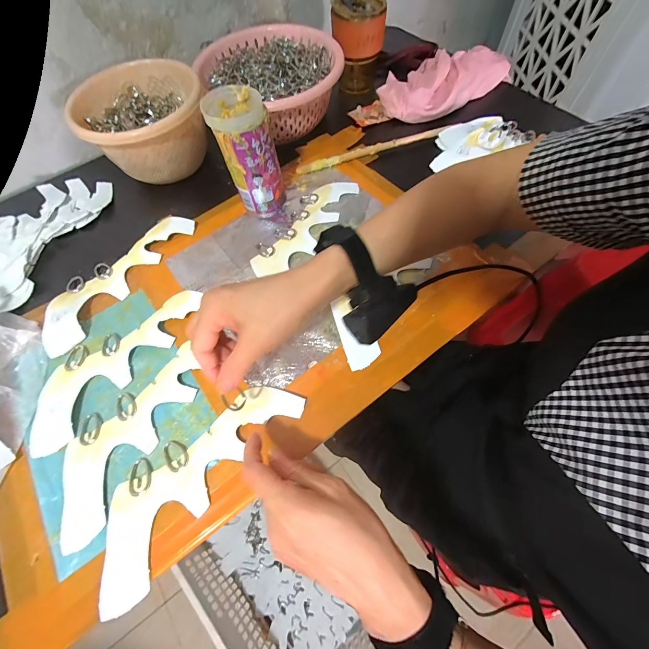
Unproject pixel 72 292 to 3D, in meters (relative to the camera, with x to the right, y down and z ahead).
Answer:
(-0.315, -0.040, 0.385)

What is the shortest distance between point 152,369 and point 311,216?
0.277m

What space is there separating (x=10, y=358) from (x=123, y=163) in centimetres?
28.3

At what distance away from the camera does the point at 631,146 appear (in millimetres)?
197

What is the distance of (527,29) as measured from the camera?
620mm

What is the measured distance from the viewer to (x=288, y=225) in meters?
0.424

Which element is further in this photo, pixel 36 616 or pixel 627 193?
pixel 36 616

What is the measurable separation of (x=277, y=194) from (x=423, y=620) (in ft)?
1.466

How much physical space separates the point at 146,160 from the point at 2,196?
258 millimetres

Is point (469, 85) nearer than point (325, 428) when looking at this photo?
No

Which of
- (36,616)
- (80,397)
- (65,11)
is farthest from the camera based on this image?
(65,11)

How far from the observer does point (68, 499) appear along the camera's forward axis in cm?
29.3

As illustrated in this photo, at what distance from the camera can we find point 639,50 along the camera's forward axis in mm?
497

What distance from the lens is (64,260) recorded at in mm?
430

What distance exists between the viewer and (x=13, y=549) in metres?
0.280

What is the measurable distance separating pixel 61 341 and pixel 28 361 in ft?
0.150

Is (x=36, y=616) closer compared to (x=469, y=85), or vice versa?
(x=36, y=616)

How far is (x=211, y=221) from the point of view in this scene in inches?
17.41

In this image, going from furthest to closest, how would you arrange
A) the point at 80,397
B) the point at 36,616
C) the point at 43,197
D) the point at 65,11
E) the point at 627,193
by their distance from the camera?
the point at 43,197 → the point at 65,11 → the point at 80,397 → the point at 36,616 → the point at 627,193

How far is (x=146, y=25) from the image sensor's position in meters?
0.439

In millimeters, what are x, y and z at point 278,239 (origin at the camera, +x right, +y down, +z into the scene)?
(-62, -114, 412)

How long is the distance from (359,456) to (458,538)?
6.53 inches

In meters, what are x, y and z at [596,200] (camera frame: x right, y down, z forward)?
(0.193, -0.088, 0.218)
